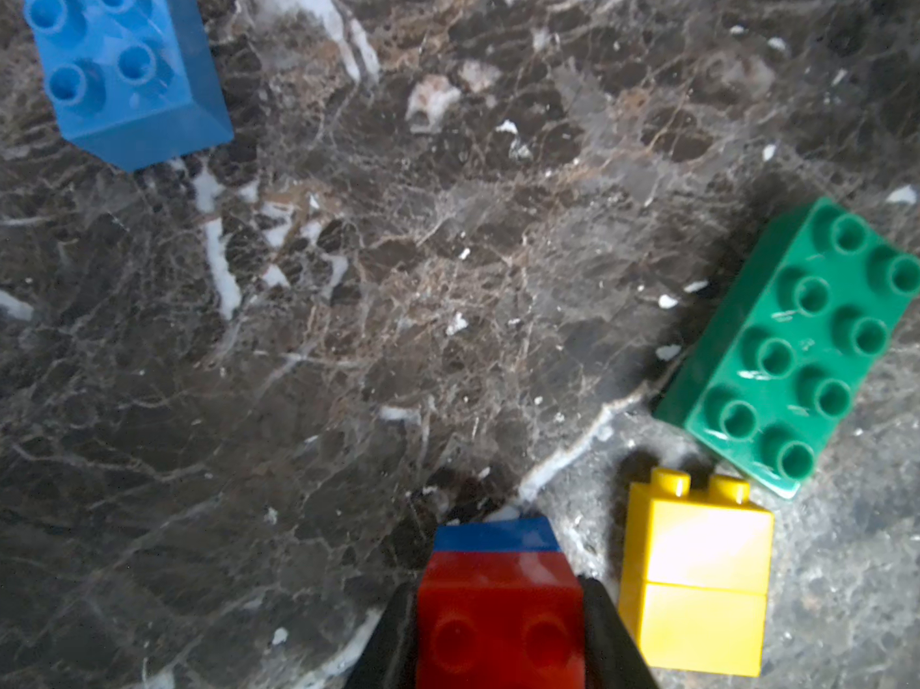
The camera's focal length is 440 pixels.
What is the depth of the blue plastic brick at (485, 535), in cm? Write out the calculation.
Physical span ≈ 3.0 cm
Edge pixels: (435, 536), (553, 534)
Span in pixels = √((553 - 435)² + (536 - 534)²) = 118 px
Distance from the camera = focal length × physical span / span in pixels = 440 × 3.0 / 118 = 11.2 cm
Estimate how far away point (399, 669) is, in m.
0.070
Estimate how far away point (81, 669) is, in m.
0.120
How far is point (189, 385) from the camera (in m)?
0.121
